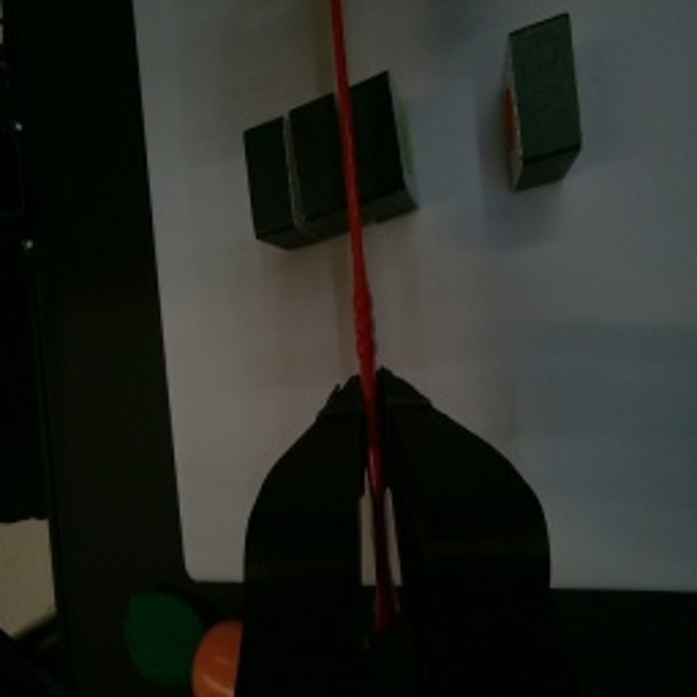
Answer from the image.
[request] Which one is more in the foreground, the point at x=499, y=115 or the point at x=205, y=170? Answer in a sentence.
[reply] It looks like the point at x=499, y=115 is nearer.
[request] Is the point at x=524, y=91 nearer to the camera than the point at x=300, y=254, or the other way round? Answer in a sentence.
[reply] Pretty sure it's the point at x=524, y=91.
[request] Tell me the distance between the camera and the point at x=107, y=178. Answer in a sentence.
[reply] It's about 26.6 centimetres away.
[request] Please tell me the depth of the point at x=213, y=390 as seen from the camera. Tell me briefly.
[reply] Depth: 24.6 centimetres.
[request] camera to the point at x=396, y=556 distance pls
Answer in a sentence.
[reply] Its depth is about 20.8 centimetres.
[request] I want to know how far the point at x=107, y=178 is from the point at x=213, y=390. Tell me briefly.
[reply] roughly 12.5 centimetres
